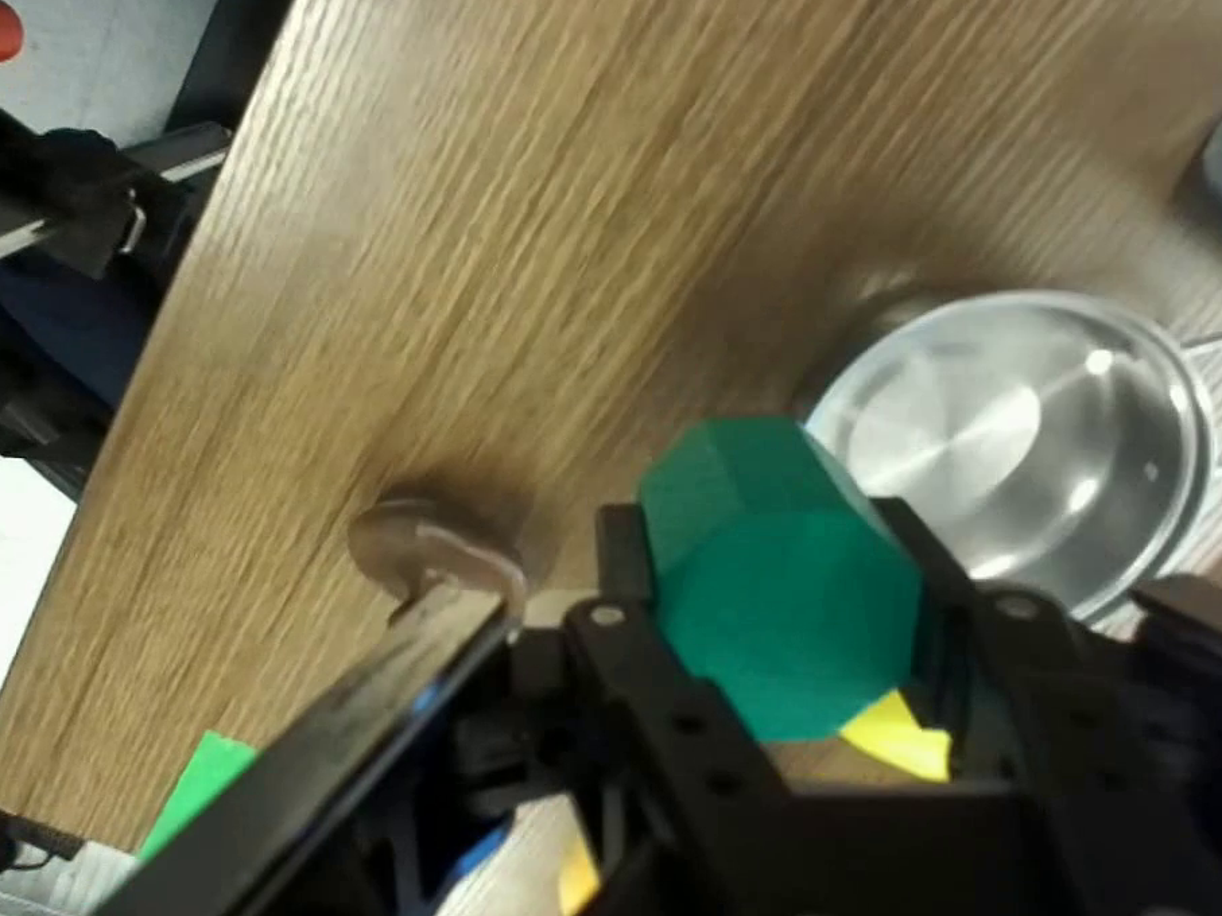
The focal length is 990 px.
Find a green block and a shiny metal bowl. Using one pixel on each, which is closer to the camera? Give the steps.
Green block: at (787, 577), depth ≈ 14.1 cm
Shiny metal bowl: at (1015, 415), depth ≈ 24.6 cm
Depths: 14.1 < 24.6
Answer: green block
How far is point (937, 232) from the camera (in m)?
0.234
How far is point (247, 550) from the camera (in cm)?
26.6
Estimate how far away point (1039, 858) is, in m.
0.087
